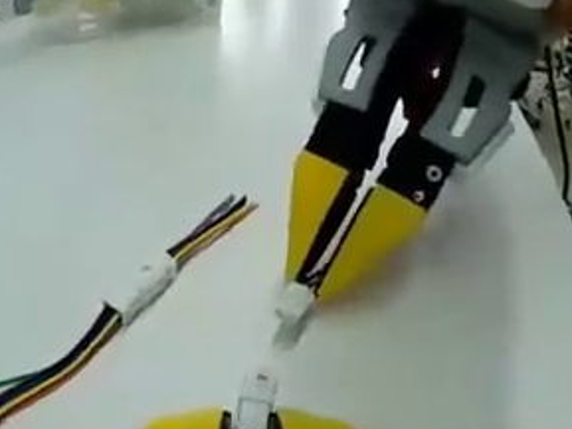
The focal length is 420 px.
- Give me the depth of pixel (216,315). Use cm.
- Pixel (216,315) sits about 15.7 cm away.
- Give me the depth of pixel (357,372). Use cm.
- Pixel (357,372) sits about 14.0 cm away.
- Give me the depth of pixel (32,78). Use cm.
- Pixel (32,78) sits about 40.7 cm away.
